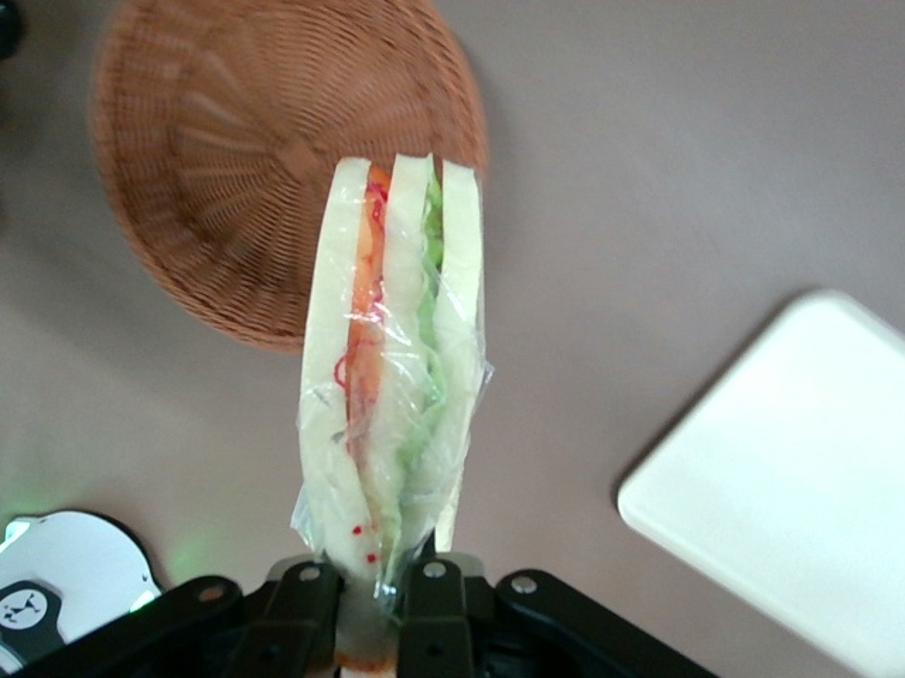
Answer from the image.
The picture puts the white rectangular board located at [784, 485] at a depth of 49.6 centimeters.
